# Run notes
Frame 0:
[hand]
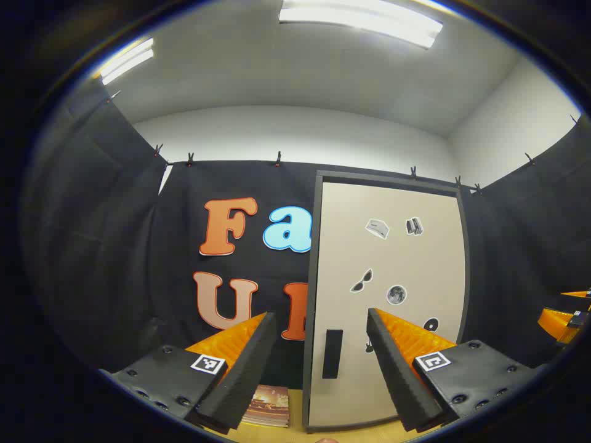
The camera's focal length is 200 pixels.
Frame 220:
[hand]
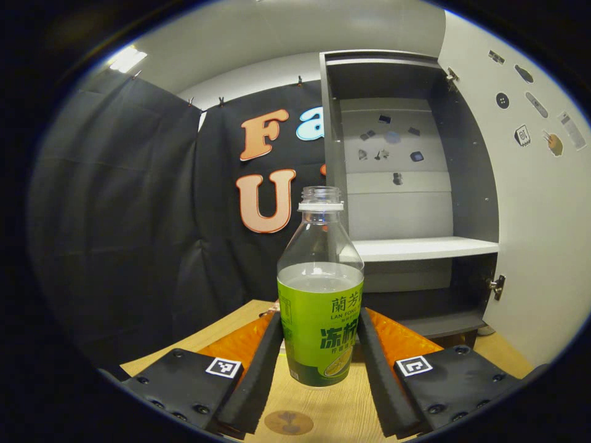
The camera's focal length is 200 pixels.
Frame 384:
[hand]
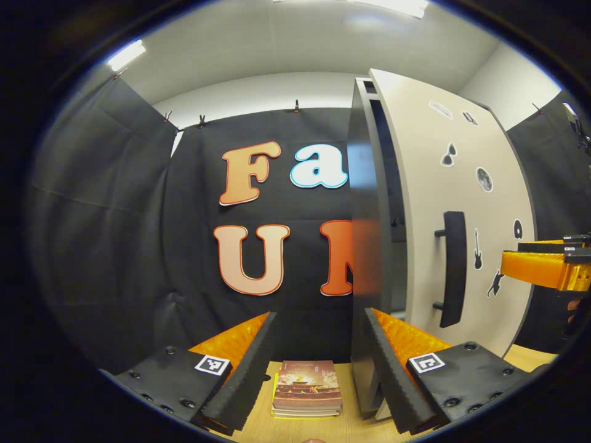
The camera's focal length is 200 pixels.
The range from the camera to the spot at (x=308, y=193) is 29.1 in.
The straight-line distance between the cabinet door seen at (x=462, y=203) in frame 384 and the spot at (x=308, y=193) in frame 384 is 22.8 in.
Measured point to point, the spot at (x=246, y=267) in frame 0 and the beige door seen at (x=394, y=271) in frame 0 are 25.2 in apart.
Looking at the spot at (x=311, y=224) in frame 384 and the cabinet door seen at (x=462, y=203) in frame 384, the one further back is the spot at (x=311, y=224) in frame 384.
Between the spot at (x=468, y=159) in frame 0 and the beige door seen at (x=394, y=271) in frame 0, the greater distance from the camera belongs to the spot at (x=468, y=159) in frame 0.
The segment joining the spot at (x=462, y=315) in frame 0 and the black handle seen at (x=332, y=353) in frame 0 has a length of 12.9 in.
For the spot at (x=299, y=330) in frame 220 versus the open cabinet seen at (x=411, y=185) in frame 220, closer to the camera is the spot at (x=299, y=330) in frame 220.
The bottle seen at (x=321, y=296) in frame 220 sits 4.1 in from the camera.
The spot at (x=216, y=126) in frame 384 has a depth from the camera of 37.0 in.
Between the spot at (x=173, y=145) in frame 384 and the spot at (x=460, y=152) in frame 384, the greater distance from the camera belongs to the spot at (x=173, y=145) in frame 384.
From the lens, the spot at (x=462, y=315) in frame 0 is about 11.4 in away.
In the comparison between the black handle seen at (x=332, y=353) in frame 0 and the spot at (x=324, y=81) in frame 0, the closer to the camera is the black handle seen at (x=332, y=353) in frame 0.
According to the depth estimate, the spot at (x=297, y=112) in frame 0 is 79.1 in from the camera.
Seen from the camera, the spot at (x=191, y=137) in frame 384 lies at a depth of 36.3 in.
